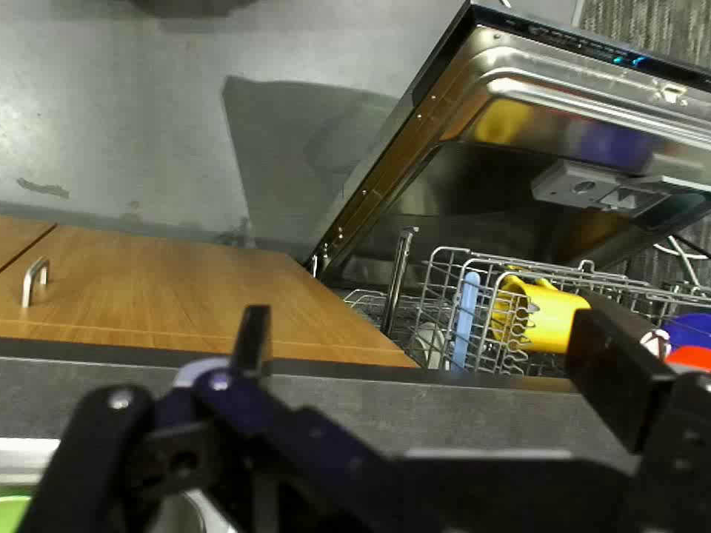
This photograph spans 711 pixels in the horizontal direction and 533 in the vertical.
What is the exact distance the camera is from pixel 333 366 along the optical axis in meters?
0.45

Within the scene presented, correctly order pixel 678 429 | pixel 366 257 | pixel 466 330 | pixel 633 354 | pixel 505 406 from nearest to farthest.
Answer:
pixel 678 429
pixel 633 354
pixel 505 406
pixel 466 330
pixel 366 257

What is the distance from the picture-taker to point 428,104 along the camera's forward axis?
68.1 centimetres

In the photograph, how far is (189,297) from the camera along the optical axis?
0.66 metres

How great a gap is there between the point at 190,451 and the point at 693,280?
5.415ft

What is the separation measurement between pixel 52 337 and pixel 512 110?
542 millimetres

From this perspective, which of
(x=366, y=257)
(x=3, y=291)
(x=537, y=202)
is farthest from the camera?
(x=366, y=257)

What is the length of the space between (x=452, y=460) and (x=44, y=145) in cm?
118.5

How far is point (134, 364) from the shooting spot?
381 millimetres

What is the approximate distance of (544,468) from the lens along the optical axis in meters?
0.10

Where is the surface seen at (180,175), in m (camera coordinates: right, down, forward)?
(-0.379, -0.198, 1.153)

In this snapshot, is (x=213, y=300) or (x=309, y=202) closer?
(x=213, y=300)

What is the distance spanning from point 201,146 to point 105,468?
115.0cm

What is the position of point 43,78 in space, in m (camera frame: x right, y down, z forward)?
(-0.612, -0.368, 1.032)

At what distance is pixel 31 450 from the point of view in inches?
14.30

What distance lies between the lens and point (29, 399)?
1.173 feet

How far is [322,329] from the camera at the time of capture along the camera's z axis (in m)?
0.64

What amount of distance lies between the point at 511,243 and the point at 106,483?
3.211 ft

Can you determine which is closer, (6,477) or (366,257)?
(6,477)

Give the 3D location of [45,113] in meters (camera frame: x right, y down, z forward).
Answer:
(-0.615, -0.304, 1.045)

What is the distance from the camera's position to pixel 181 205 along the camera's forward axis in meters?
1.17

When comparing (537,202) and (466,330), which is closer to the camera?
(466,330)

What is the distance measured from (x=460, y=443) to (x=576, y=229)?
2.002 ft
